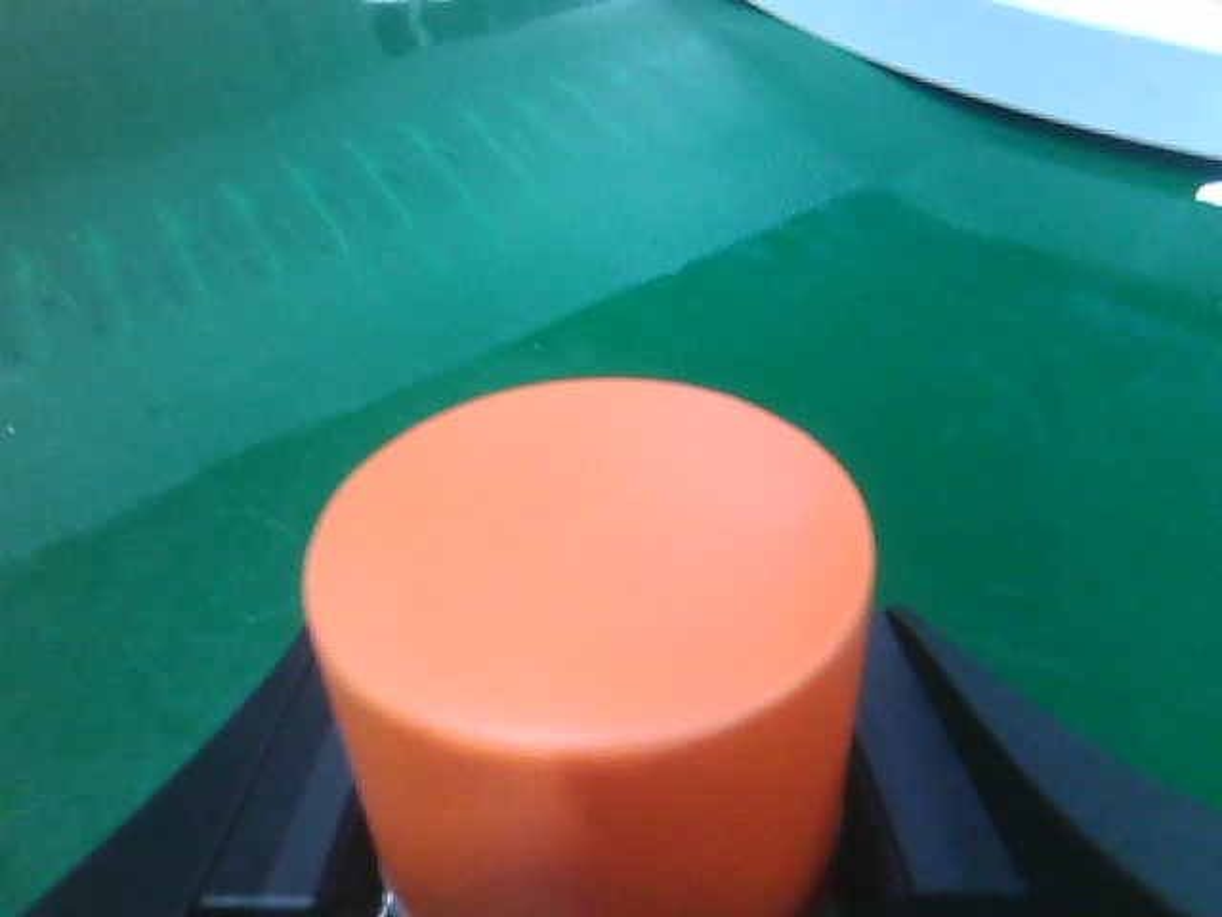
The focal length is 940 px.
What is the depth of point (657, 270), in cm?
35.7
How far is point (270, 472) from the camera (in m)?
0.294
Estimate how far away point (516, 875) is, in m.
0.072
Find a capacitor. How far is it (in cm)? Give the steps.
Location: (589, 612)
Endpoints: (314, 647), (865, 647)
Size in the image = 865 − 314 = 551 px
True size ≈ 4.2 cm
Distance from the camera = focal length × true size ÷ size in the image = 940 × 4.2 ÷ 551 = 7.2 cm
